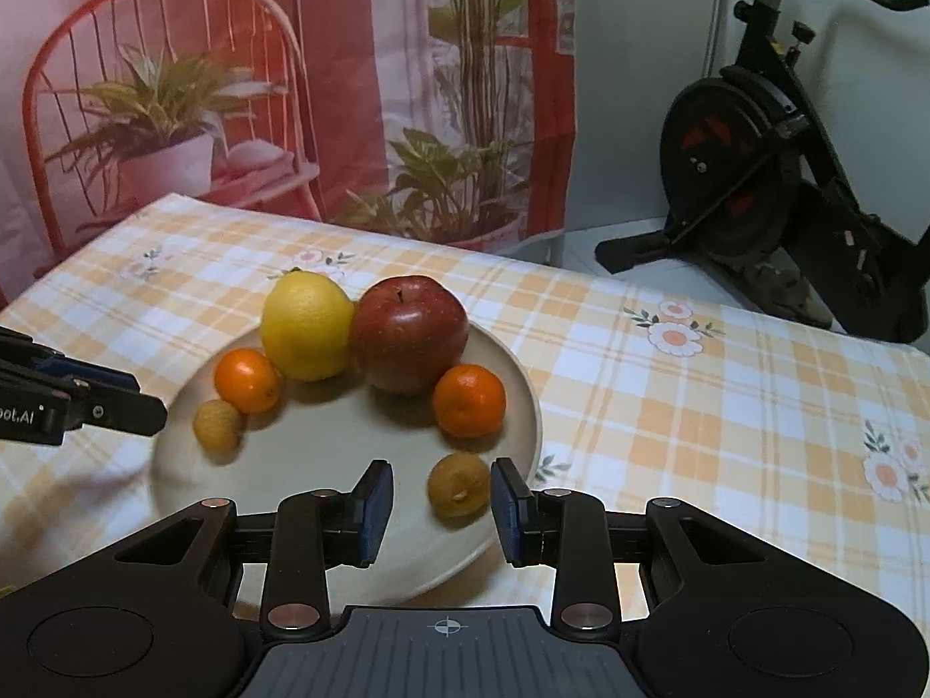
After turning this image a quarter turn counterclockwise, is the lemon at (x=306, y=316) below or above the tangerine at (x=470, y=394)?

below

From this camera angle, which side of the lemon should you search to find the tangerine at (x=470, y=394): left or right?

right

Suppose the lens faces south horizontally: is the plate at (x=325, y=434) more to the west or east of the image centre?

east

